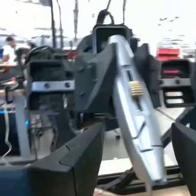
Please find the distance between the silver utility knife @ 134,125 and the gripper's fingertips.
14 millimetres
